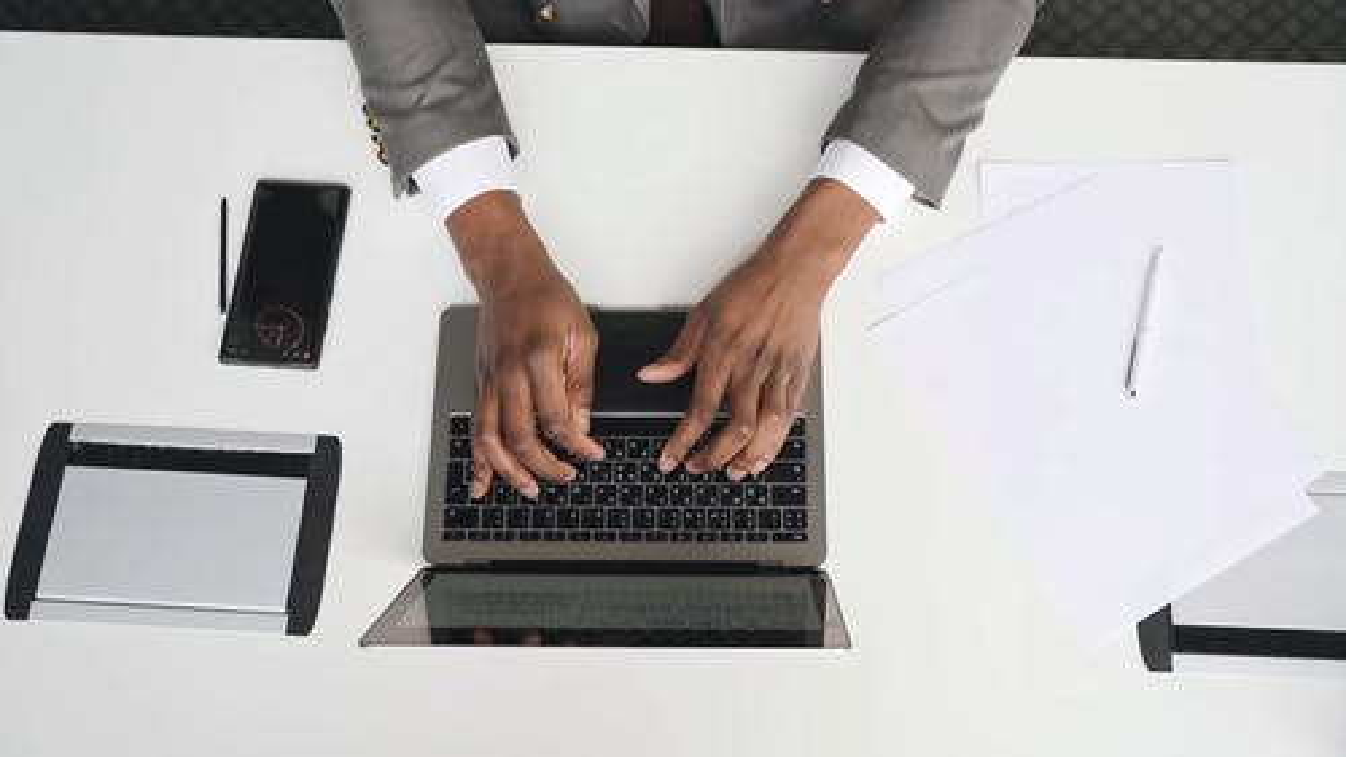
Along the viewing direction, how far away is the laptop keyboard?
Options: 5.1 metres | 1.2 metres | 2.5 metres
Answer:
1.2 metres
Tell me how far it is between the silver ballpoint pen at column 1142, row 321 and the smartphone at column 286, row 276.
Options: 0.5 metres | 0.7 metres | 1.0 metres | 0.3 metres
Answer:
0.7 metres
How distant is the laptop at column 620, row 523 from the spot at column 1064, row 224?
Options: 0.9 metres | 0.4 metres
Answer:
0.4 metres
